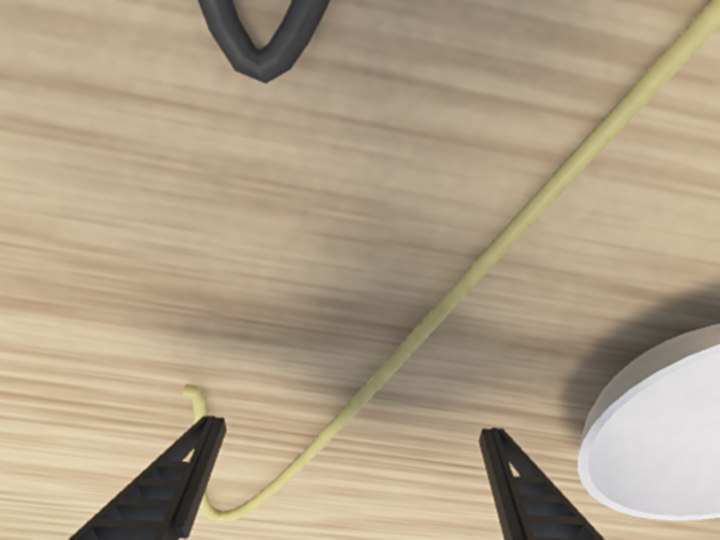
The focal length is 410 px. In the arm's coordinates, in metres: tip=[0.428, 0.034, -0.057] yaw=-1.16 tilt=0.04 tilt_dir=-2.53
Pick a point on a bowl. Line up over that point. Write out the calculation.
Bowl: pixel (658, 433)
Where the gripper would land: (355, 342)
Offset right in the picture ≈ 0.112 m
Offset up in the picture ≈ -0.037 m
Picture right, in the arm's axes = (cos(yaw), sin(yaw)) = (cos(-1.16), sin(-1.16)) = (0.399, -0.917)
Picture up, in the arm's axes = (-sin(yaw), cos(yaw)) = (0.917, 0.399)
Move = offset right × picture right + offset up × picture up = 0.112 × (0.399, -0.917) + (-0.037) × (0.917, 0.399) = (0.011, -0.117) m
Goal = tip + move = (0.428, 0.034) + (0.011, -0.117) = (0.439, -0.083) m
Length of the move = √(0.011² + (-0.117)²) = 0.118 m
Lined up already (within 0.02 m)? 0.118 ≥ 0.02, so no
